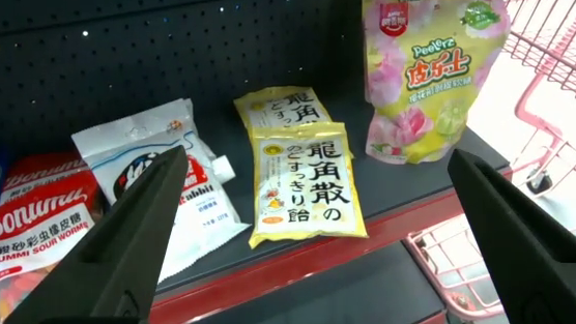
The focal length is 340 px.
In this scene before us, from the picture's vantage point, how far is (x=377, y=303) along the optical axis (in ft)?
2.34

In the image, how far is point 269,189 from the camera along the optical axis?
405 millimetres

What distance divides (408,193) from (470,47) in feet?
0.61

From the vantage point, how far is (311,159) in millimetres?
441

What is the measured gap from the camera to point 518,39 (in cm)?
45.6

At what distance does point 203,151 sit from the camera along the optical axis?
431 mm

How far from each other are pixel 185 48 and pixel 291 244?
308 mm

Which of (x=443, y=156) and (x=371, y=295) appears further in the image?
(x=371, y=295)

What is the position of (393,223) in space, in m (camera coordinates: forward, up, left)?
(0.418, -0.077, -0.130)

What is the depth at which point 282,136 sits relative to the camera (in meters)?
0.49

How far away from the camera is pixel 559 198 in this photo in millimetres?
1111

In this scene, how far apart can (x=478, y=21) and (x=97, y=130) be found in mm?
465

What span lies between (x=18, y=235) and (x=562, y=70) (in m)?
0.67

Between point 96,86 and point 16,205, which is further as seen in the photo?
point 96,86

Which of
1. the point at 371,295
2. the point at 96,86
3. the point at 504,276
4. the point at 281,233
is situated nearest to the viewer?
the point at 504,276

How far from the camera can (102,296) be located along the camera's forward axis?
0.227 ft

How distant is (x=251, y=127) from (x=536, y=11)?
405 millimetres

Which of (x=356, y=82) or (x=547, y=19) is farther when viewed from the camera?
(x=356, y=82)

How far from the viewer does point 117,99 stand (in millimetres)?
489

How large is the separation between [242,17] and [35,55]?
259mm

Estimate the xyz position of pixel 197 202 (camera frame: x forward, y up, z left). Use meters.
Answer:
(0.384, -0.046, 0.102)

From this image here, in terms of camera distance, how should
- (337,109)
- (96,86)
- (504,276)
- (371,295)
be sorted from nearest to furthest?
(504,276) → (96,86) → (337,109) → (371,295)

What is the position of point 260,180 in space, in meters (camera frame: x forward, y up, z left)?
(0.421, -0.024, 0.034)
